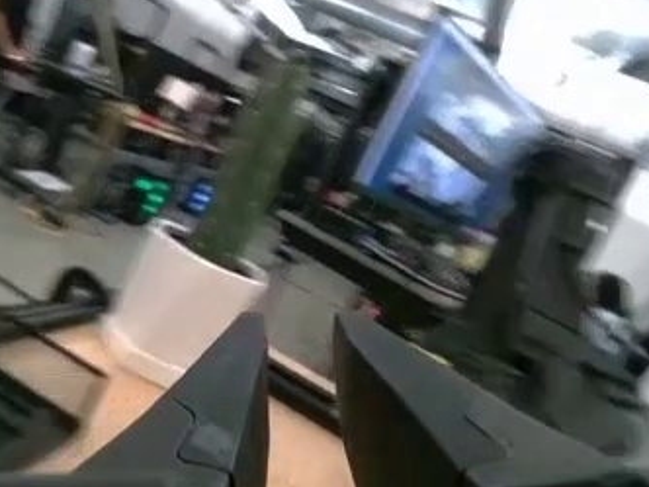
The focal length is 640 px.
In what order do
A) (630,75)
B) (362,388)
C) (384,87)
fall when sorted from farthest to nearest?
(630,75) > (384,87) > (362,388)

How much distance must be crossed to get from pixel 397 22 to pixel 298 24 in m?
0.786

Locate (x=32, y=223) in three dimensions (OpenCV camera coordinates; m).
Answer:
(-1.850, -0.121, 3.784)

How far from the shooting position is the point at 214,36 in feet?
16.807

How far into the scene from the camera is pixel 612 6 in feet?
12.582

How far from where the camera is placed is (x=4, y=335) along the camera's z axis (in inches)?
19.03

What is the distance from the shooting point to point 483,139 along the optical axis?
167.6 cm

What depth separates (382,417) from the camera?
81 millimetres

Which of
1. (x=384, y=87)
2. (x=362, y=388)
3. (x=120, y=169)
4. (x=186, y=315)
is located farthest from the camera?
(x=120, y=169)

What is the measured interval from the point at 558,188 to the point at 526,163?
0.259 ft

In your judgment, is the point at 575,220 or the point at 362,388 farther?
the point at 575,220

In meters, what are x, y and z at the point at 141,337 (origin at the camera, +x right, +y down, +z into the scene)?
(-0.186, 0.095, 0.626)

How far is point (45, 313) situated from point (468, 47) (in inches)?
45.27

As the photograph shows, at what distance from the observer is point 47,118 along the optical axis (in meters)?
4.448

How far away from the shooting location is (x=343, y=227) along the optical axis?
1.477 m

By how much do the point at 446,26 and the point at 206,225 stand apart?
917 millimetres

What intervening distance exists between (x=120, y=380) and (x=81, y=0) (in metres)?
4.187

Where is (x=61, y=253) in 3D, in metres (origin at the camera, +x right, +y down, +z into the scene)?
(-1.569, 0.061, 3.597)

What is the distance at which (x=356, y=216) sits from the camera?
1491 millimetres

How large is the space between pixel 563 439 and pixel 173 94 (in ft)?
17.341

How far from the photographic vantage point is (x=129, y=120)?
478.4 cm

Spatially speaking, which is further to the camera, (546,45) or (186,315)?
(546,45)
